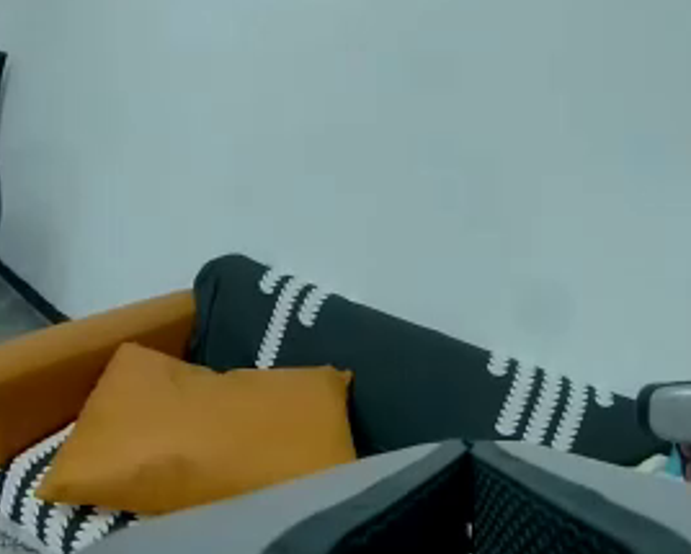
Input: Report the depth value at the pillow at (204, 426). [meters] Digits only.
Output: 0.645
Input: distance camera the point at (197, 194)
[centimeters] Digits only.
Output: 111.4
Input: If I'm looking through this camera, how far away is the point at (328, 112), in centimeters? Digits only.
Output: 92.3
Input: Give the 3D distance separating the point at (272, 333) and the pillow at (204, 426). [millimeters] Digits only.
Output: 354
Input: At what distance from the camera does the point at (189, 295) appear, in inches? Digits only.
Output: 40.7
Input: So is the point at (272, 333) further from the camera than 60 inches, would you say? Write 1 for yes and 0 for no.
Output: 0
